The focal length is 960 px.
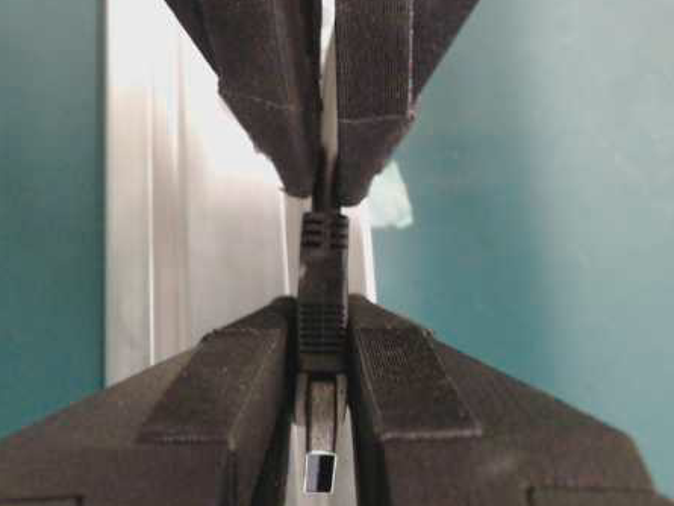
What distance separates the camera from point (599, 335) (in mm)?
229

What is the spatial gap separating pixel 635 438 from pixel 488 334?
0.041m

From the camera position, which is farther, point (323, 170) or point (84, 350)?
point (84, 350)

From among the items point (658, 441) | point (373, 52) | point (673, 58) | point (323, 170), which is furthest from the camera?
point (673, 58)

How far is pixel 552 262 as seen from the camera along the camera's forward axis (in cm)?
23.5

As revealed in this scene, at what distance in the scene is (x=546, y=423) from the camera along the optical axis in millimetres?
89

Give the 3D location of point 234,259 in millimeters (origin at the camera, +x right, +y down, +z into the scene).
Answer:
(-24, 2, 223)

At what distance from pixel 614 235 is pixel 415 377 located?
145 mm

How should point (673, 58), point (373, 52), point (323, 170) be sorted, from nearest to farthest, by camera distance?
point (373, 52) → point (323, 170) → point (673, 58)

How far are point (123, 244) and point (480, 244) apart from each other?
0.086 meters

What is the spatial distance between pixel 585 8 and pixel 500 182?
0.180 feet

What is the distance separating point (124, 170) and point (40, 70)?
0.050 metres

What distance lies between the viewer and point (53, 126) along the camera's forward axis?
0.834 feet

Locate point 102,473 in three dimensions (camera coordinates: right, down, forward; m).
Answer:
(-0.020, 0.019, 0.081)

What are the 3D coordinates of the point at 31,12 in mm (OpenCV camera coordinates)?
(-84, -66, 265)

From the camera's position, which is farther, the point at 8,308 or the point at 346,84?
the point at 8,308

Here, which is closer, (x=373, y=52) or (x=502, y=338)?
(x=373, y=52)

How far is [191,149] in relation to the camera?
0.761 feet

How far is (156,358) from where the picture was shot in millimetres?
216

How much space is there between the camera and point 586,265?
0.769 feet

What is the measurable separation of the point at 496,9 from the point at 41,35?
0.123 m

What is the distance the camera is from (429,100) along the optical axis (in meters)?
0.250

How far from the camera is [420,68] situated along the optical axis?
0.129m
